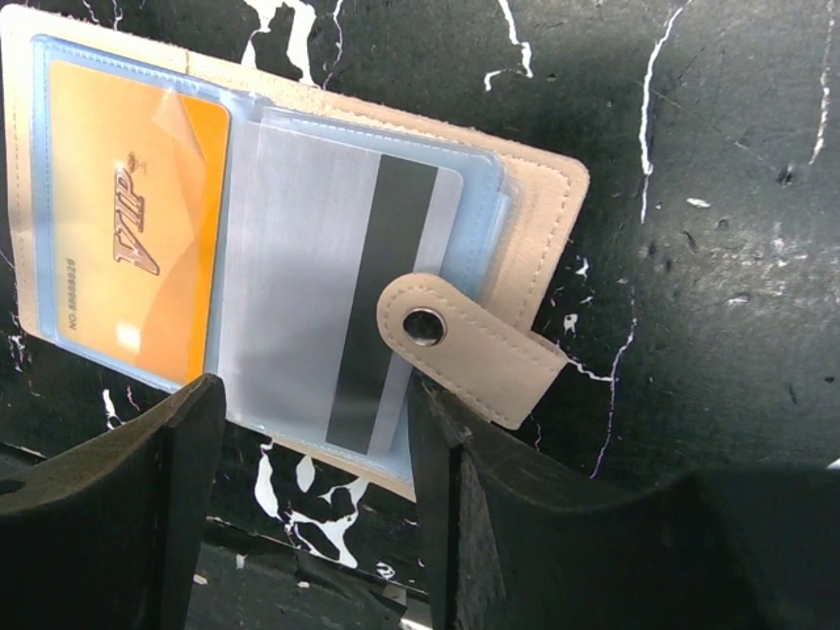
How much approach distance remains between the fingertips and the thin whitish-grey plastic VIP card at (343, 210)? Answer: About 0.024 m, forward only.
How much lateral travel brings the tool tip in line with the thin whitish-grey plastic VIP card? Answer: Should be 0.008 m to the right.
